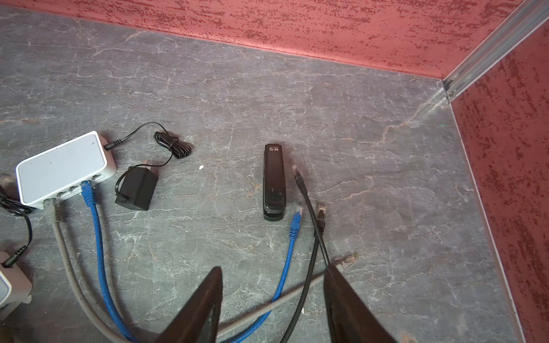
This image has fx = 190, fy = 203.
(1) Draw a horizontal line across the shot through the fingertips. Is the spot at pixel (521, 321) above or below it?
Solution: below
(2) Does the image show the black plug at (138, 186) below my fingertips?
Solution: no
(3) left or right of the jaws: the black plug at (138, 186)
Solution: left
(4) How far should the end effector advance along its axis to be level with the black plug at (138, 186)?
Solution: 15.4 centimetres
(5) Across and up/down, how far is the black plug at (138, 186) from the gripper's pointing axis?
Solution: left: 17.1 centimetres and down: 4.8 centimetres
